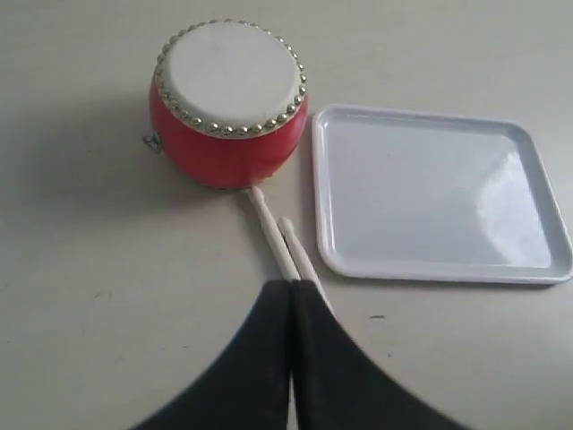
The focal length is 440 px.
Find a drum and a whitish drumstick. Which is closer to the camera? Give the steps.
Drum: at (229, 100), depth ≈ 34.0 cm
Whitish drumstick: at (267, 221), depth ≈ 41.1 cm
Depths: 34.0 < 41.1
Closer to the camera: drum
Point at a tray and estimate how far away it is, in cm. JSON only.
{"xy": [428, 197], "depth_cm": 45.5}
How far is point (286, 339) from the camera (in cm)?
9.2
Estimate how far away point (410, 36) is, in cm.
56.9
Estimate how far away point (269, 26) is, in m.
0.536
